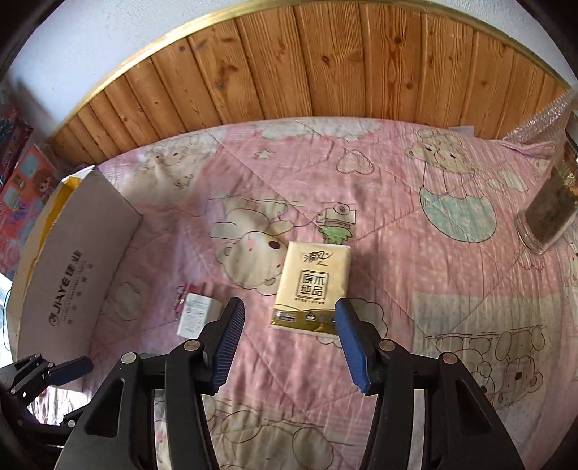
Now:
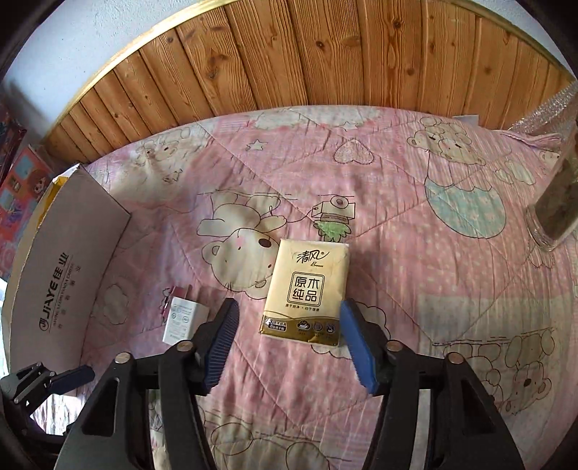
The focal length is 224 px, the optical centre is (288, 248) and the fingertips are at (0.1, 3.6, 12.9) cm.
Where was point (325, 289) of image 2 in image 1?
[329, 285]
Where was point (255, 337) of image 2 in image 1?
[265, 330]
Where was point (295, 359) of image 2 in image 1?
[302, 350]
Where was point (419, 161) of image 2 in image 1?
[415, 171]
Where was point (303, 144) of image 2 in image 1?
[308, 154]
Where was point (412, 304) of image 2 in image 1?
[407, 301]
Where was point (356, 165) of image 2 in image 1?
[357, 175]
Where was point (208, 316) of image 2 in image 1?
[221, 311]
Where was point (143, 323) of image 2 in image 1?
[155, 319]
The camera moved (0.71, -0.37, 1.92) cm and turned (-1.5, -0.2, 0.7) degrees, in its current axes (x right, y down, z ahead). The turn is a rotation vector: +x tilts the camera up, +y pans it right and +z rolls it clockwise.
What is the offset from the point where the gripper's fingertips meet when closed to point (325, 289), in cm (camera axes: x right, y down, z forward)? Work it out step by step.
Same point in image 1: (329, 285)
Lens distortion: small
Without the rotation = (329, 285) rotated by (1.5, 0.2, -0.7) degrees = (330, 279)
Parallax in y = 279 - 289 = -10 px
Pixels from centre = 279 - 248 = 31 px
Depth = (focal length · move down - pixels from centre · move ahead) / parallax = (224 · (-0.37) - 31 · 1.92) / (-10) = (-82.88 - 59.52) / (-10) = -142.4 / (-10) = 14.2 cm
Right of the camera = (x - centre x) · depth / focal length = (325 - 288) · 14.2 / 224 = 2.3 cm
Down from the camera = (y - centre y) · depth / focal length = (289 - 248) · 14.2 / 224 = 2.6 cm
From the fingertips = (right, down, depth) - fingertips = (2.3, 2.6, 14.2) - (0.1, 3.6, 12.9) = (2.2, -1.0, 1.3) cm
If I closed now, would that point be between the fingertips? maybe
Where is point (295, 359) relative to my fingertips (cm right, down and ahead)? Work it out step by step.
Same point in image 1: (302, 350)
Lens distortion: too large to triangulate
Depth by eye ≈ 14.2 cm
Right of the camera ≈ 0.5 cm
Down from the camera ≈ 7.7 cm
From the fingertips = (right, down, depth) - fingertips = (0.5, 7.7, 14.2) - (0.1, 3.6, 12.9) = (0.4, 4.1, 1.3) cm
If I closed now, would that point be between the fingertips? no
